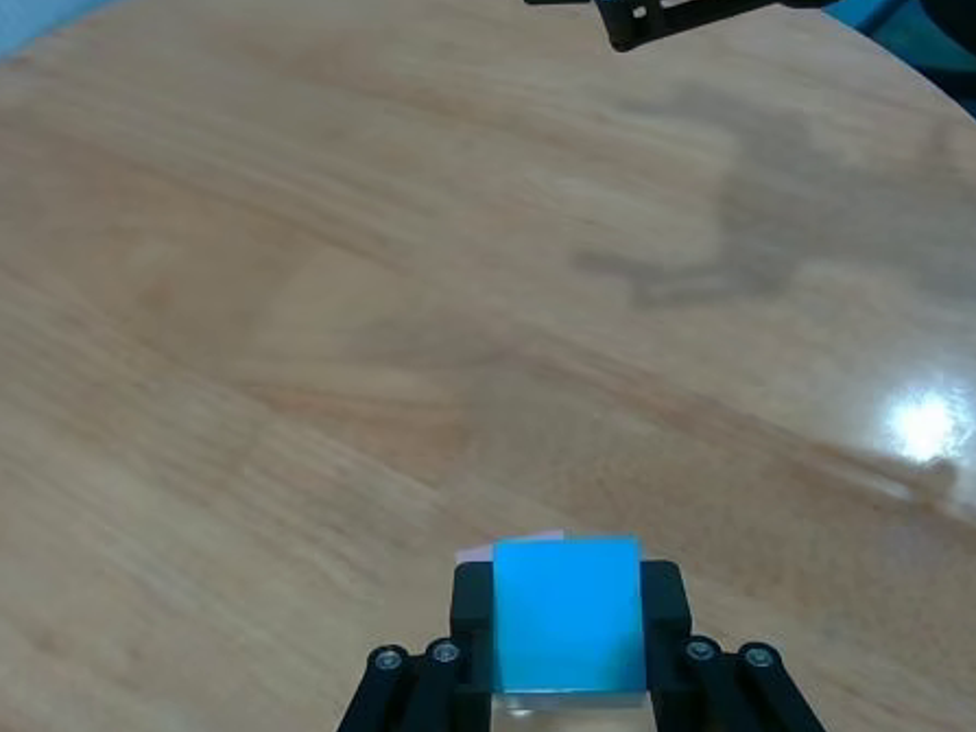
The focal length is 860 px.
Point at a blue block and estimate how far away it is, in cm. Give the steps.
Position in the image: (570, 626)
Endpoints: (566, 540), (571, 693)
Size in pixels = sqrt((571 - 566)^2 + (693 - 540)^2) = 153 px
Real size ≈ 2.9 cm
Depth = focal length * real size / size in pixels = 860 * 2.9 / 153 = 16.3 cm
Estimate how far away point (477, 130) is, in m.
0.39
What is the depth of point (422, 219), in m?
0.37
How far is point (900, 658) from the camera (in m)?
0.26
